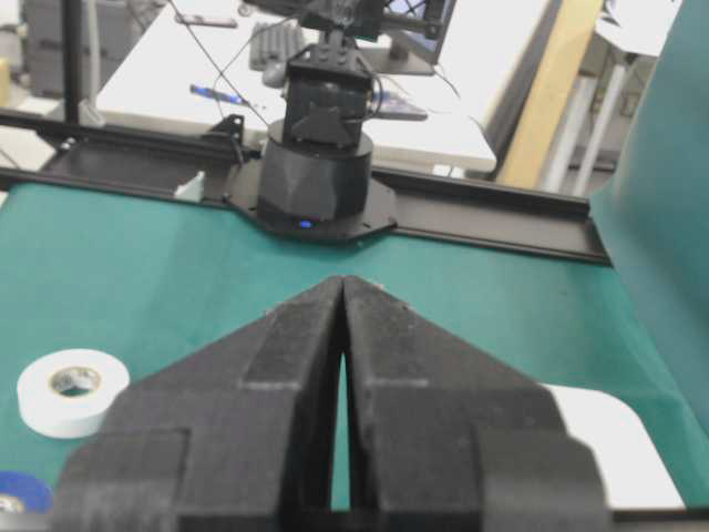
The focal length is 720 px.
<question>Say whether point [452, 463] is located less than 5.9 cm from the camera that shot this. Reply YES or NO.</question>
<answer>NO</answer>
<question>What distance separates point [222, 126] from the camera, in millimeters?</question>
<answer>Around 969 mm</answer>
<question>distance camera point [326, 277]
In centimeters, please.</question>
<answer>Around 73.0 cm</answer>
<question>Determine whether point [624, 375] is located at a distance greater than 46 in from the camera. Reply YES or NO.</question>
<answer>NO</answer>
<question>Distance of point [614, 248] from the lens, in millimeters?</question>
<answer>Around 892 mm</answer>
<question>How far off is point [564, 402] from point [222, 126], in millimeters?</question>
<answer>Around 607 mm</answer>
